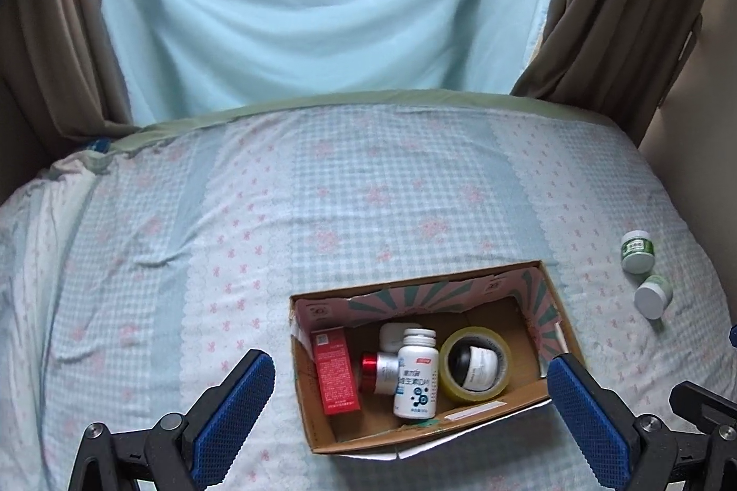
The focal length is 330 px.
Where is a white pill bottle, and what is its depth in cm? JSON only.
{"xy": [416, 380], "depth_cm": 35.0}
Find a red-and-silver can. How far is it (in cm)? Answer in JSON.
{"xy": [378, 373], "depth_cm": 35.1}
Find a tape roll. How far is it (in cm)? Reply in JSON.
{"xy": [475, 364], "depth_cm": 36.8}
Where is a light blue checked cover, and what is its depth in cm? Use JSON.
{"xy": [360, 214], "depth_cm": 52.1}
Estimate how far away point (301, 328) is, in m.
0.346
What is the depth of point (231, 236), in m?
0.474
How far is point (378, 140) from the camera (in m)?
0.610
